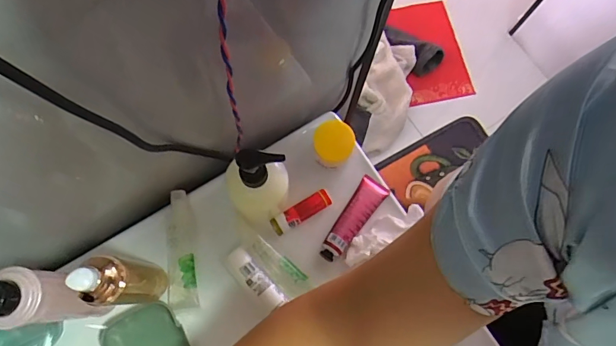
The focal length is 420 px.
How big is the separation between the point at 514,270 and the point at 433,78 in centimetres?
145.9

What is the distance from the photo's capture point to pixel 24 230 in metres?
0.43

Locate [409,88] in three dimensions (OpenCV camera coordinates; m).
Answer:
(0.371, -0.308, 1.540)

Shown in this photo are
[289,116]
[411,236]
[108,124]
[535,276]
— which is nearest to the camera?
[535,276]

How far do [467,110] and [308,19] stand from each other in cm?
92.8

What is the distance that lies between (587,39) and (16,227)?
5.654ft

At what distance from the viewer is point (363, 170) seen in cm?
51.7

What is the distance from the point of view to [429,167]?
4.865ft

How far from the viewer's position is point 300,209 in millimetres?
486

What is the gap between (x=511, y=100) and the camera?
1.55m

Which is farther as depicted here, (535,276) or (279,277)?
(279,277)

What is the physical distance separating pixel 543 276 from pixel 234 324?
0.32 m

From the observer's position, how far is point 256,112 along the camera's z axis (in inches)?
21.07

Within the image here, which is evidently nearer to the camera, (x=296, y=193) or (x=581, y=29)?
(x=296, y=193)

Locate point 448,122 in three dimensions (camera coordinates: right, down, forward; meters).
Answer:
(0.515, -0.183, 1.545)

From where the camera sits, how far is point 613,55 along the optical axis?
7.91 inches

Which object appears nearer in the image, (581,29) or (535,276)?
(535,276)

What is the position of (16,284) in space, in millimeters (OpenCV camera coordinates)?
(-216, 83, 313)

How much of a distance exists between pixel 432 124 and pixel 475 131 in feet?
0.49

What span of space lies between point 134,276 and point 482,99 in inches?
57.67

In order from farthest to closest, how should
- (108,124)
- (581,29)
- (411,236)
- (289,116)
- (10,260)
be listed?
(581,29) > (289,116) > (10,260) > (411,236) > (108,124)

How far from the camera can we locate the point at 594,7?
137.5cm

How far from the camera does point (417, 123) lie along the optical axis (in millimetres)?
1538
